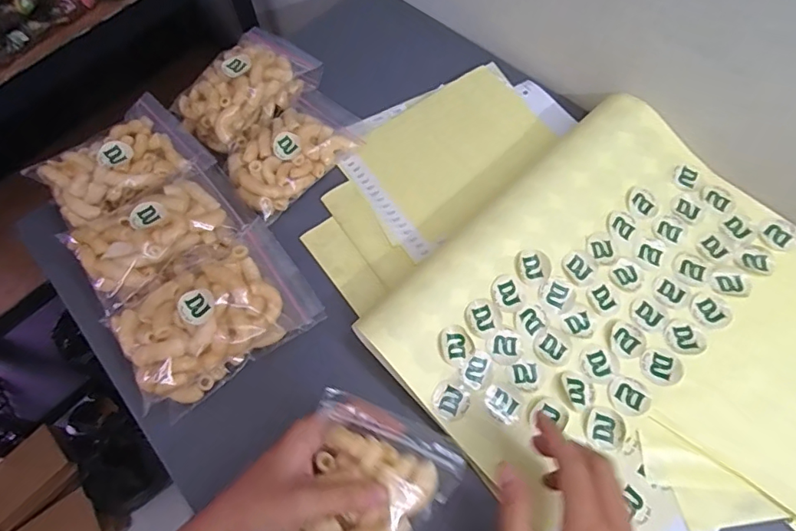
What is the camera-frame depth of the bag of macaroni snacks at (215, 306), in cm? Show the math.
Opposite edges: (132, 374), (293, 262)
Actual size across the line of sight ≈ 15.5 cm
Apparent size = √((293 - 132)² + (374 - 262)²) = 196 px
Focal length ≈ 500 px
Depth = focal length · actual size / apparent size = 500 · 15.5 / 196 = 39.5 cm
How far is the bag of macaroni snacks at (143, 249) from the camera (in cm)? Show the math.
Opposite edges: (84, 270), (221, 195)
Actual size across the line of sight ≈ 13.2 cm
Apparent size = √((221 - 84)² + (270 - 195)²) = 156 px
Depth = focal length · actual size / apparent size = 500 · 13.2 / 156 = 42.3 cm
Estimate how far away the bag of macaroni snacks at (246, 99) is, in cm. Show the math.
Opposite edges: (190, 133), (297, 47)
Actual size across the line of sight ≈ 13.8 cm
Apparent size = √((297 - 190)² + (133 - 47)²) = 137 px
Depth = focal length · actual size / apparent size = 500 · 13.8 / 137 = 50.4 cm
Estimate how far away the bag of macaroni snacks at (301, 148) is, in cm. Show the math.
Opposite edges: (243, 201), (347, 111)
Actual size across the line of sight ≈ 13.5 cm
Apparent size = √((347 - 243)² + (201 - 111)²) = 138 px
Depth = focal length · actual size / apparent size = 500 · 13.5 / 138 = 48.9 cm
